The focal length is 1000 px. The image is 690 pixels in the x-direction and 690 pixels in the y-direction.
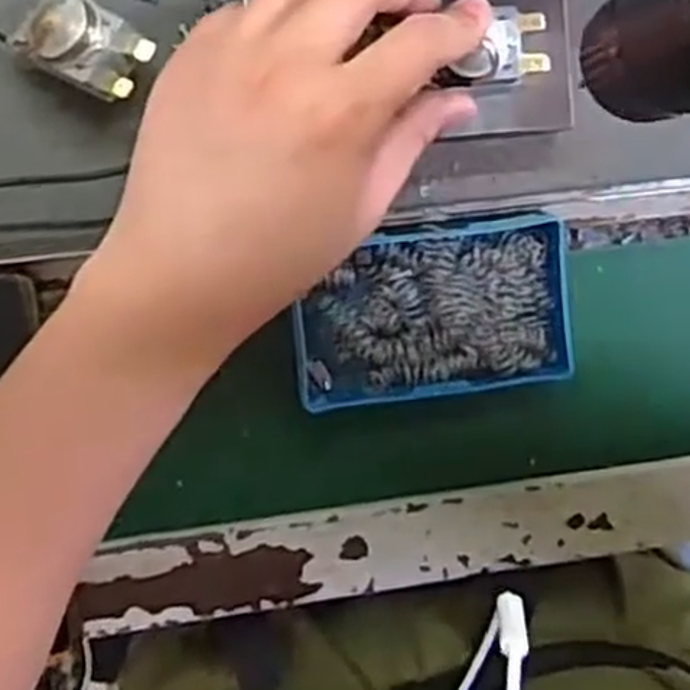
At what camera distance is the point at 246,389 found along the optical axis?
0.441 metres

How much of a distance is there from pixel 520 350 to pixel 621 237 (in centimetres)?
8.2

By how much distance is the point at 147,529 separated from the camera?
44.0cm

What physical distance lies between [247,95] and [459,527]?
0.228 meters

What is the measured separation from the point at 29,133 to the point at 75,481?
13.7 centimetres

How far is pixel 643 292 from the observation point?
17.54 inches

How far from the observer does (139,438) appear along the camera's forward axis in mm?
333

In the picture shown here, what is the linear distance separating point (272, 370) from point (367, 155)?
15.1 centimetres

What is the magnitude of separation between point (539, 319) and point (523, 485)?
77mm

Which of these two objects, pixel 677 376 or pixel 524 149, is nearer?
pixel 524 149

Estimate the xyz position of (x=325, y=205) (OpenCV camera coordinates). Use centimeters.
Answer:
(-0.6, -4.4, 31.5)

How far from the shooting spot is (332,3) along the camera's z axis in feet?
1.038

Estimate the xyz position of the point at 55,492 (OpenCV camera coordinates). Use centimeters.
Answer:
(-9.1, 4.6, 32.9)

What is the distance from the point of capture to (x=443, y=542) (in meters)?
0.452

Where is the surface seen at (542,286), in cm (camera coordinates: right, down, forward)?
(8.3, -2.5, 41.7)

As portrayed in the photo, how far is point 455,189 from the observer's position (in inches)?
15.66

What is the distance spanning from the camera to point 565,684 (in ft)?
1.365

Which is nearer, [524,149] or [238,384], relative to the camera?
[524,149]

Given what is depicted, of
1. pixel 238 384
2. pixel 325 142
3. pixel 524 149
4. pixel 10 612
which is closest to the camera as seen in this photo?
pixel 325 142

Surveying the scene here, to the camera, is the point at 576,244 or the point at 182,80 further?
the point at 576,244

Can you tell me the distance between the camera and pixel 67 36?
0.348m

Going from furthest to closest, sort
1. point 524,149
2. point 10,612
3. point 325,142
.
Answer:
point 524,149 → point 10,612 → point 325,142

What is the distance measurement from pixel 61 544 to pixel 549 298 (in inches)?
8.36
